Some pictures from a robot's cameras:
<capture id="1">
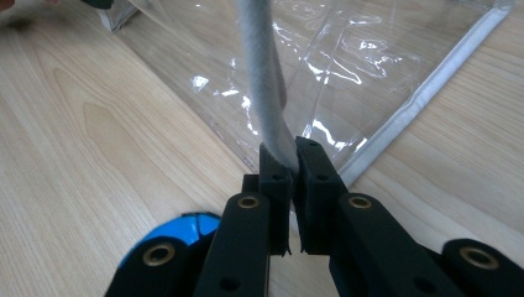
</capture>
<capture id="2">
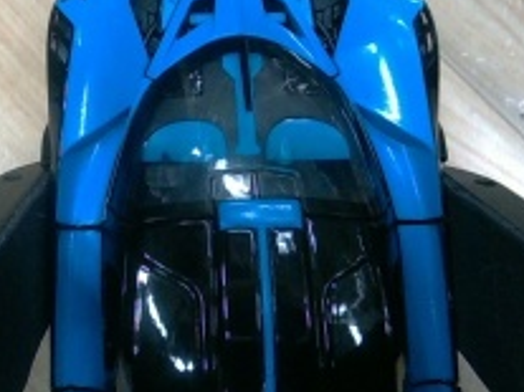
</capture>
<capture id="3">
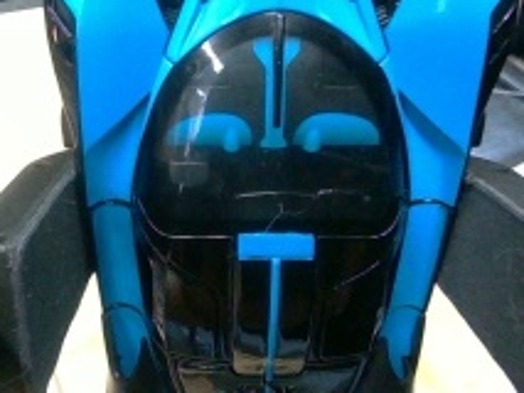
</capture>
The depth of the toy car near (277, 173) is 7.5 centimetres.
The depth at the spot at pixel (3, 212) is 7.1 centimetres.
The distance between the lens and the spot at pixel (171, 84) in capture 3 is 7.2 centimetres.
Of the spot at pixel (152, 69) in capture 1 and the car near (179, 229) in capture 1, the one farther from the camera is the spot at pixel (152, 69) in capture 1.
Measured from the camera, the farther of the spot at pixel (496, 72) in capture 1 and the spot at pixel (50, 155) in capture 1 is the spot at pixel (50, 155) in capture 1.
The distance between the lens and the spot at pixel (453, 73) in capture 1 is 17.2 centimetres.
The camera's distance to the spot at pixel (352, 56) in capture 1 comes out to 19.1 centimetres.
